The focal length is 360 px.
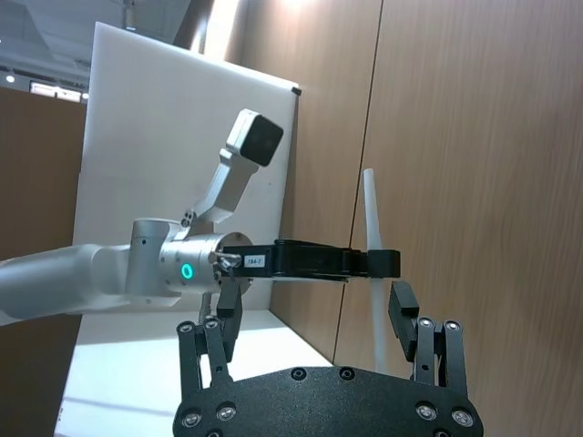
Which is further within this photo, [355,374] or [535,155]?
[535,155]

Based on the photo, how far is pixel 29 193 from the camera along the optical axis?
81.2cm

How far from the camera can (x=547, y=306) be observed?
40.4 centimetres

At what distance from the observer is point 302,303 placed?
0.889 m

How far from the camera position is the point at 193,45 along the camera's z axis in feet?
7.474

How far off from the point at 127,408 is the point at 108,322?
32.7cm

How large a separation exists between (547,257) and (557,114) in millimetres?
161

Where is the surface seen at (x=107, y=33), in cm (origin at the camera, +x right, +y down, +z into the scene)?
(-38.9, -38.9, 74.8)

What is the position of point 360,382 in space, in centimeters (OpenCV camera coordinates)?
(2.1, 5.2, 11.2)

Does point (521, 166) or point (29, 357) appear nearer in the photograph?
point (521, 166)

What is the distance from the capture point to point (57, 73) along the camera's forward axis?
2.980m

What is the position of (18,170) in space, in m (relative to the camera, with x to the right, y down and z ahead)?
(-0.611, -0.106, 0.796)

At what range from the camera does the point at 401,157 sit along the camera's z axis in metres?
0.613

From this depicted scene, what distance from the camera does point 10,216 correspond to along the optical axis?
2.630ft

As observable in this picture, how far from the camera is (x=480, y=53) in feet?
1.594

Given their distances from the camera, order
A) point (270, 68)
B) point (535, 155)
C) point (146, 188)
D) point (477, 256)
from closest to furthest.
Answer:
point (535, 155)
point (477, 256)
point (146, 188)
point (270, 68)

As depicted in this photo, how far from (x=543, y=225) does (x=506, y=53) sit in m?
0.223

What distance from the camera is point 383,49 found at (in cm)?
66.3

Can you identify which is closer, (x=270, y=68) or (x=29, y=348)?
(x=29, y=348)

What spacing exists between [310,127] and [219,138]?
227mm

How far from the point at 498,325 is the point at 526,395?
83 millimetres

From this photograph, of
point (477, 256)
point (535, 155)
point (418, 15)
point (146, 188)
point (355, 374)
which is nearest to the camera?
point (355, 374)

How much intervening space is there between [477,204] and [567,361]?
206 mm
